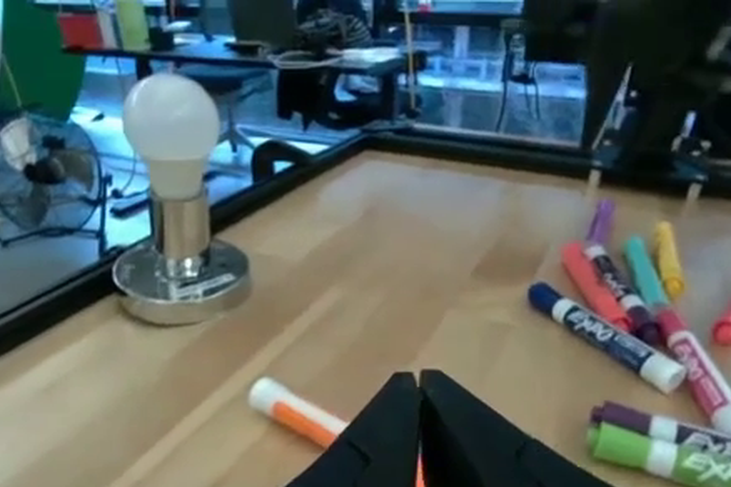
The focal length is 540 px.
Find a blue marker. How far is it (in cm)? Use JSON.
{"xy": [628, 351], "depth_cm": 34.8}
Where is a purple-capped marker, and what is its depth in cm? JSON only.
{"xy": [599, 230], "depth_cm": 55.0}
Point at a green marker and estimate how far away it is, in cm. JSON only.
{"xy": [718, 474], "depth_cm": 25.9}
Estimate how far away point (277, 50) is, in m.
2.284
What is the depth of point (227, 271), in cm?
43.0
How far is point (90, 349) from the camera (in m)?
0.373
